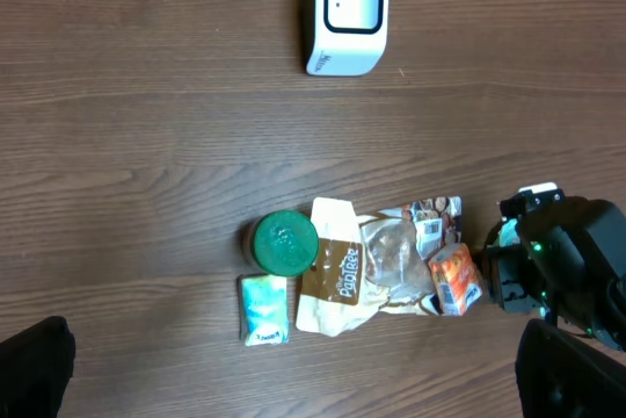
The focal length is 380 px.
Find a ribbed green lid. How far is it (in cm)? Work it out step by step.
Pixel: (285, 237)
Endpoints: (253, 243), (318, 243)
Size in pixels = 318 - 253 = 65 px
True size ≈ 6.5 cm
Distance from the camera = focal length * true size / size in pixels = 380 * 6.5 / 65 = 38.0 cm
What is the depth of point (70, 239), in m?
0.404
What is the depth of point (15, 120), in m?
0.404
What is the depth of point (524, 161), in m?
0.549
